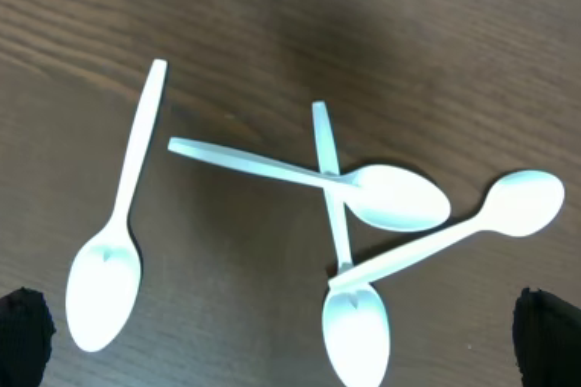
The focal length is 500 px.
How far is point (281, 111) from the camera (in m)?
0.311
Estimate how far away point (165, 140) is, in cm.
29.7
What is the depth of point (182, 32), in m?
0.319
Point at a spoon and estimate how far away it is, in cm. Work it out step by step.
Pixel: (105, 270)
Endpoints: (88, 351), (152, 63)
Size in the image = √((152 - 88)² + (351 - 63)²) = 295 px
Physical size ≈ 16.9 cm
Depth = focal length × physical size / size in the image = 500 × 16.9 / 295 = 28.6 cm
